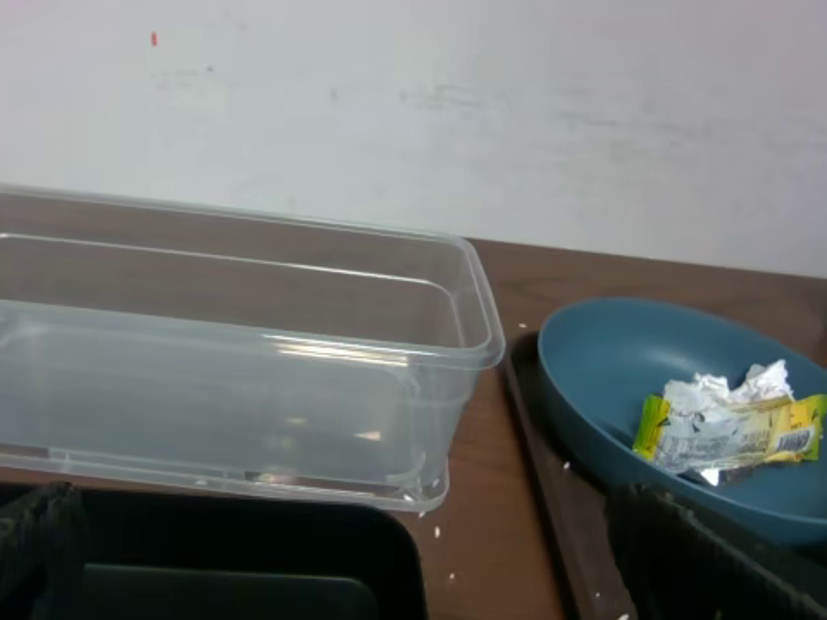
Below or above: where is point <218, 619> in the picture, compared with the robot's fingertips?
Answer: In the picture, point <218, 619> is below the robot's fingertips.
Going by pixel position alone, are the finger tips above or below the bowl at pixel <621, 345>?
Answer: The finger tips appear below the bowl at pixel <621, 345> in the frame.
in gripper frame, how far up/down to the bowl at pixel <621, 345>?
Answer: The gripper's vertical error to the bowl at pixel <621, 345>, expressed in its own frame, is 137 mm down.
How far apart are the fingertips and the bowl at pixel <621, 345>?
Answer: Straight-line range from the fingertips to the bowl at pixel <621, 345>: 389 mm.
